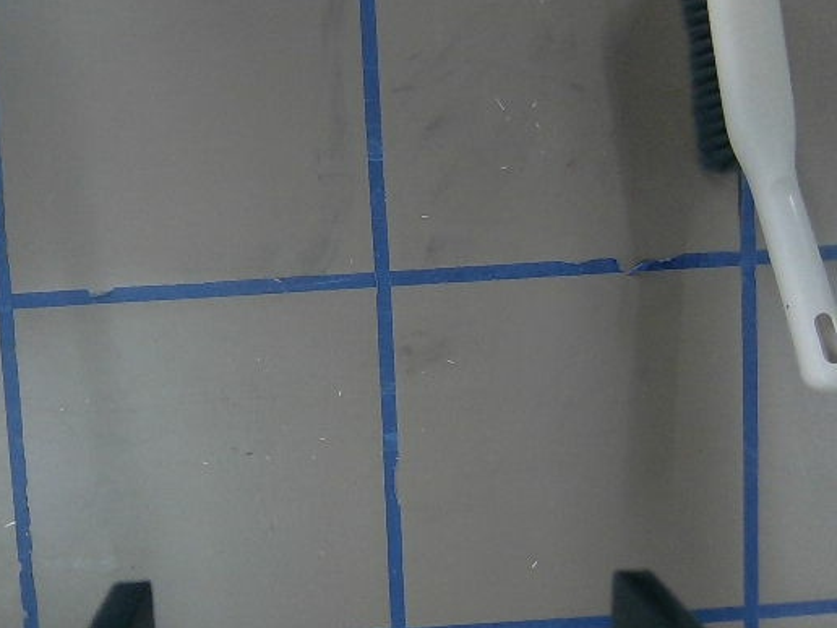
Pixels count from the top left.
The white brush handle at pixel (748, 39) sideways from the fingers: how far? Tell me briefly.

About 22.7 centimeters right.

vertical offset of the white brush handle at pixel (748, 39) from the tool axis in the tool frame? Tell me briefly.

Offset is 18.9 centimeters up.

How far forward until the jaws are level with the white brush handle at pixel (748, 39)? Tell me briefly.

The white brush handle at pixel (748, 39): 28.6 centimeters.

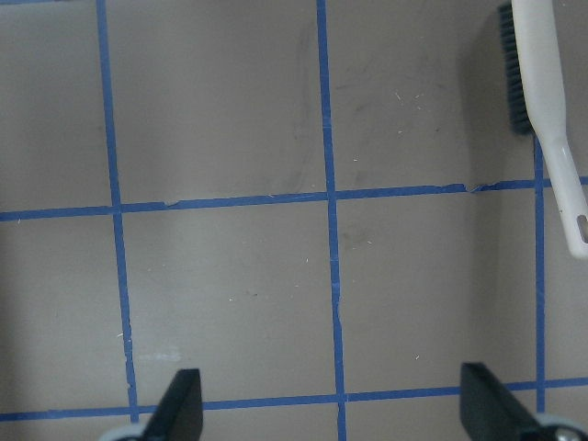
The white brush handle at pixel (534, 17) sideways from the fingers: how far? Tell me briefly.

About 22.0 centimeters right.

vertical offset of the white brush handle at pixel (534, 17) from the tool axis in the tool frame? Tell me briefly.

Offset is 23.1 centimeters up.

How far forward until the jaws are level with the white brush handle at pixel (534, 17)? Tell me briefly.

The white brush handle at pixel (534, 17): 28.5 centimeters.

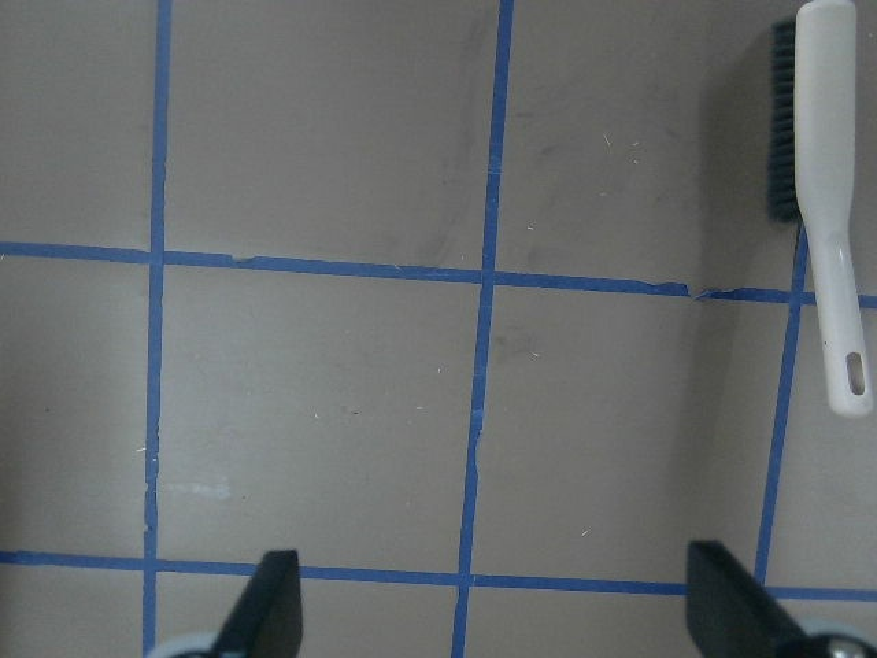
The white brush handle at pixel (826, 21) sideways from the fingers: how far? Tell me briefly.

About 23.6 centimeters right.

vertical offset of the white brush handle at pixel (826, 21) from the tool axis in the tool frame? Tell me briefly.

Offset is 23.1 centimeters up.

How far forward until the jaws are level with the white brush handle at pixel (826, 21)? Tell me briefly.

The white brush handle at pixel (826, 21): 27.7 centimeters.

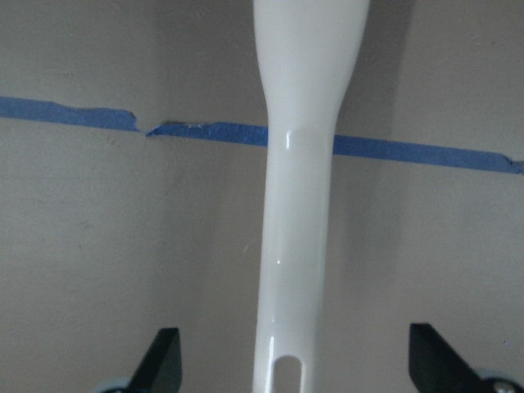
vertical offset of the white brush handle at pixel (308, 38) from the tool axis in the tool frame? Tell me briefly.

Offset is 11.2 centimeters up.

